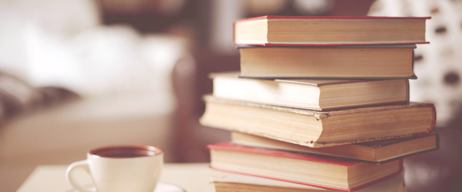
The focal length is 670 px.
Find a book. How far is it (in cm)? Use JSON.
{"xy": [319, 121], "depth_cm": 61.6}
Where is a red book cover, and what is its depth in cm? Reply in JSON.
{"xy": [331, 18], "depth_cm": 63.7}
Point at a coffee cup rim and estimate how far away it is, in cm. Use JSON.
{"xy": [125, 147], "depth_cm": 69.7}
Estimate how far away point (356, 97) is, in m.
0.646
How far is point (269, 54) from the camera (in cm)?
67.9
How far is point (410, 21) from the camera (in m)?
0.655
